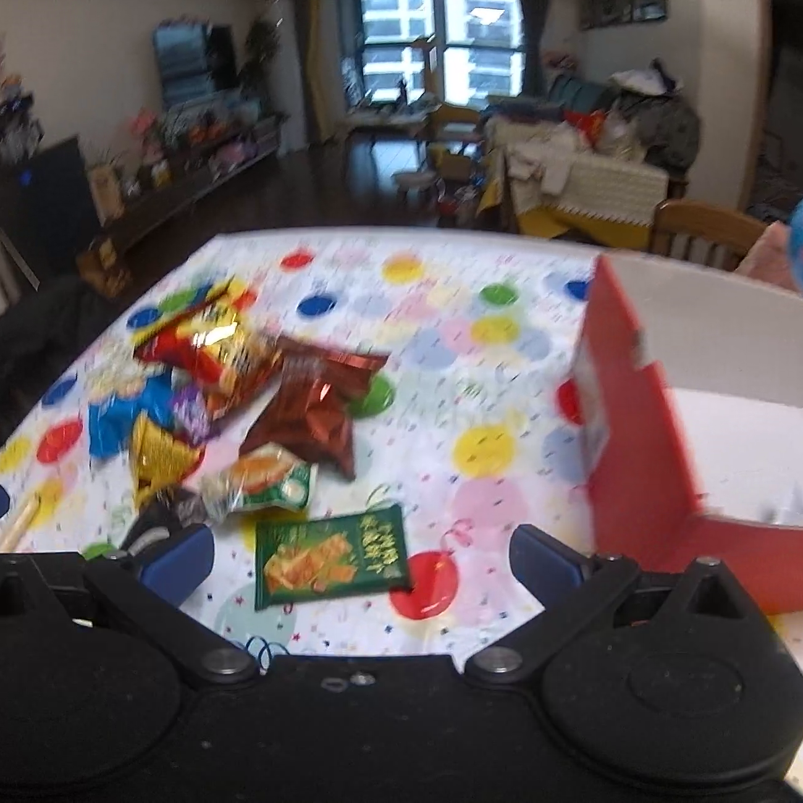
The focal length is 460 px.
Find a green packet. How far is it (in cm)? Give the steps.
Location: (344, 556)
Endpoints: (256, 566), (405, 547)
Size in pixels = sqrt((405 - 256)^2 + (566 - 547)^2) = 150 px
Real size: about 8.3 cm
Distance = focal length * real size / size in pixels = 460 * 8.3 / 150 = 25.5 cm
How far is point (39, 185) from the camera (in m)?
1.483
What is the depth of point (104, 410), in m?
0.296
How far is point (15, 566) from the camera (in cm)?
6.8
